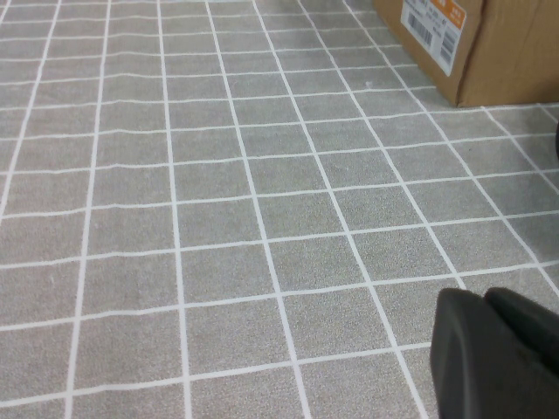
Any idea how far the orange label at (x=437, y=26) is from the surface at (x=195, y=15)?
10.6 inches.
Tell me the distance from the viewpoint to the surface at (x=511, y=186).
15.5 inches.
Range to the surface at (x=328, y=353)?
11.0 inches.
